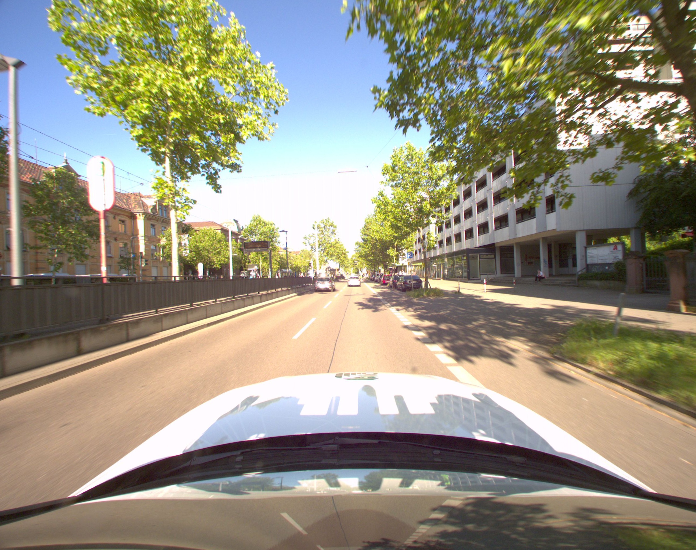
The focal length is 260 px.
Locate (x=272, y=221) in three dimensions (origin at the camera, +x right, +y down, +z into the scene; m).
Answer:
(-15.18, -9.62, 48.92)

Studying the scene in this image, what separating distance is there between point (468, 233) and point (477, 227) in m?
6.29

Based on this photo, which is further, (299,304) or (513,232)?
(513,232)

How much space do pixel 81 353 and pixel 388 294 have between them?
54.0ft

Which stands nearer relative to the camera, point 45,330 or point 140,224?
point 45,330

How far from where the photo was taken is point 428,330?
6.79 m

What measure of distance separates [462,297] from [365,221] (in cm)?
2821

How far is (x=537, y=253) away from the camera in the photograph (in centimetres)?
3170

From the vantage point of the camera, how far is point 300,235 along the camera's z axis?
37.0m

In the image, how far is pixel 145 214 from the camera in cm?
4801

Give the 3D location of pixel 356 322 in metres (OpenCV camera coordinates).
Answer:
(0.10, 1.50, 8.08)

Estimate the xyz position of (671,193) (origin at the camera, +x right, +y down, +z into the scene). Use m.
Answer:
(20.12, -4.95, 16.41)

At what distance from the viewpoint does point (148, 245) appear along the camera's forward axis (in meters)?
48.7

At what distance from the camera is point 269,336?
6.36 metres

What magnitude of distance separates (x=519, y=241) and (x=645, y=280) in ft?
49.2

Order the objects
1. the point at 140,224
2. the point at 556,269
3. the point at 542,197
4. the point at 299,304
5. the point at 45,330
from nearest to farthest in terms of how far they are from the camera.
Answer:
the point at 45,330 → the point at 542,197 → the point at 299,304 → the point at 556,269 → the point at 140,224

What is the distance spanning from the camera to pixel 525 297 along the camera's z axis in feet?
45.5

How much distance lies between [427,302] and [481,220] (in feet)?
77.6

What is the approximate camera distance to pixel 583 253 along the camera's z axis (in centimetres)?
1982

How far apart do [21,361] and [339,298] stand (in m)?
13.8

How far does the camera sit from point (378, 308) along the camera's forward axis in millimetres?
11391

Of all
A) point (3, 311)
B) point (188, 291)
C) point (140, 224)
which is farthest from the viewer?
point (140, 224)

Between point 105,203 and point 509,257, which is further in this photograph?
point 509,257
